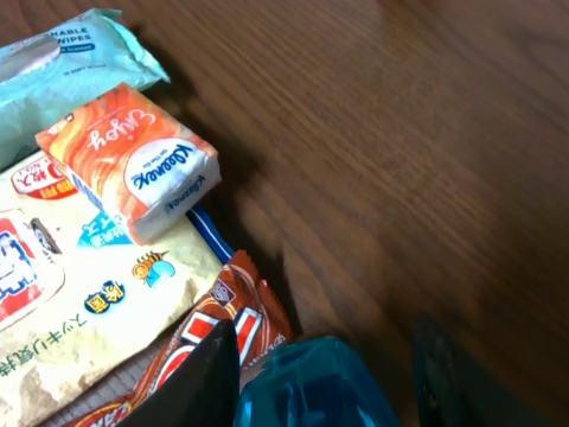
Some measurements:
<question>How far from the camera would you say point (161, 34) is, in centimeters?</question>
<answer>about 26.8 centimeters</answer>
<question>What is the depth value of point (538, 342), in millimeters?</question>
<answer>about 196 millimeters</answer>
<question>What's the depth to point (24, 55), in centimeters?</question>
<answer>about 22.3 centimeters</answer>
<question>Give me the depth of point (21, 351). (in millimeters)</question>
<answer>about 172 millimeters</answer>
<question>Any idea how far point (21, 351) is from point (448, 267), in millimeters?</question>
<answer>about 209 millimeters</answer>
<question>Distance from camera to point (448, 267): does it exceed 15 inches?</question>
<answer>no</answer>
